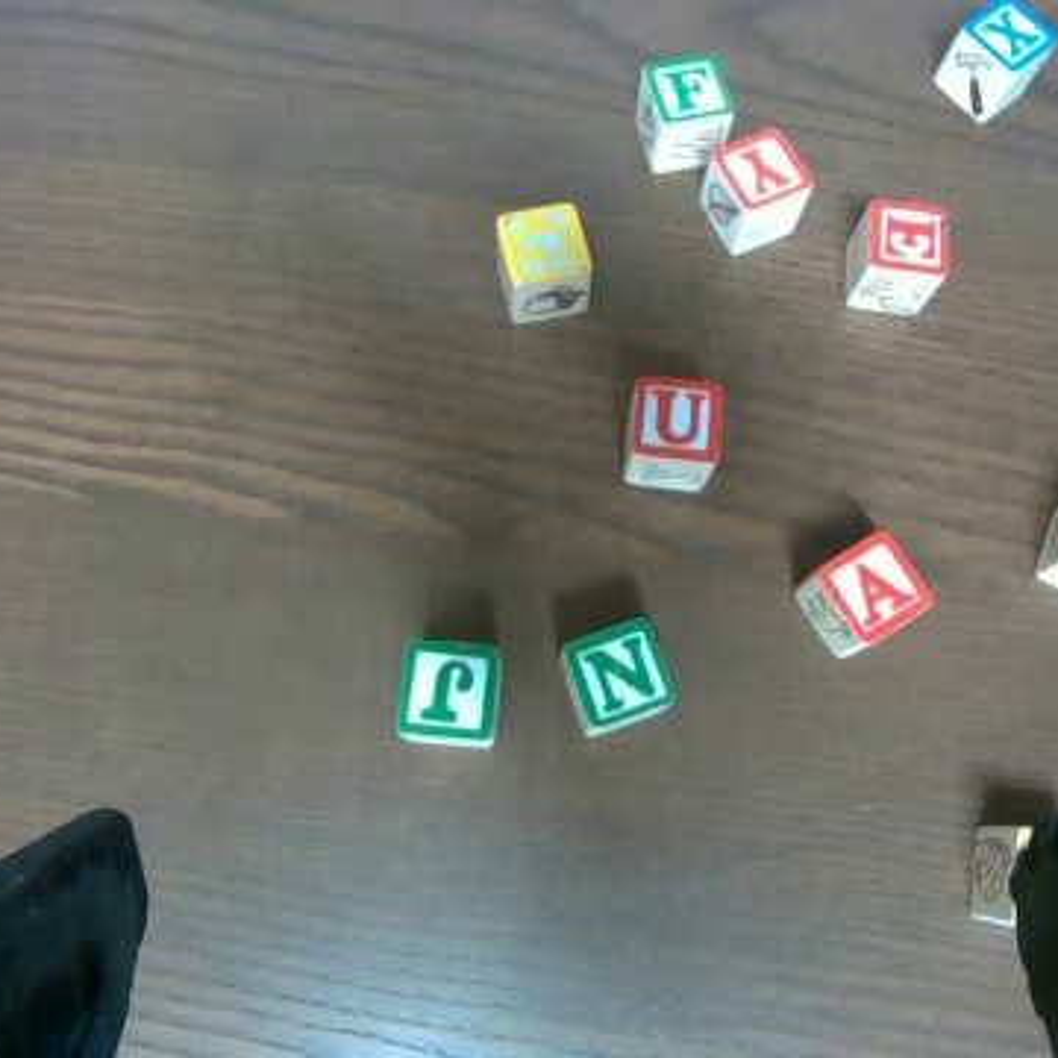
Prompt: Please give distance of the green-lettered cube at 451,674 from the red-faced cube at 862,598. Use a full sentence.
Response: The red-faced cube at 862,598 lies at a distance from the green-lettered cube at 451,674 of about 5.4 inches.

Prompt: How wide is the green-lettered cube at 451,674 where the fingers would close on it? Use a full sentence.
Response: A gripper closing on the green-lettered cube at 451,674 needs an opening of about 1.2 inches.

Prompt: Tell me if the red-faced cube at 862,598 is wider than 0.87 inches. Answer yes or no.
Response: yes

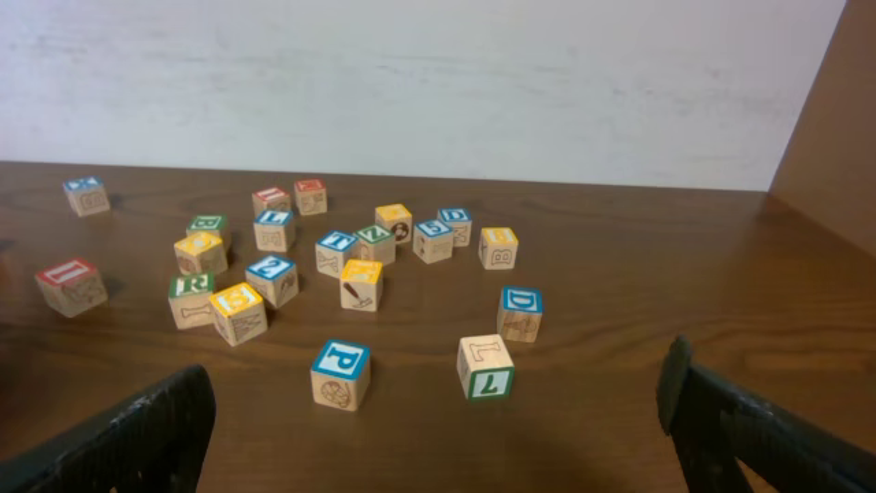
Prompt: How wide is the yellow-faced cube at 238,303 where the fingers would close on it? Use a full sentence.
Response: A gripper closing on the yellow-faced cube at 238,303 needs an opening of about 1.4 inches.

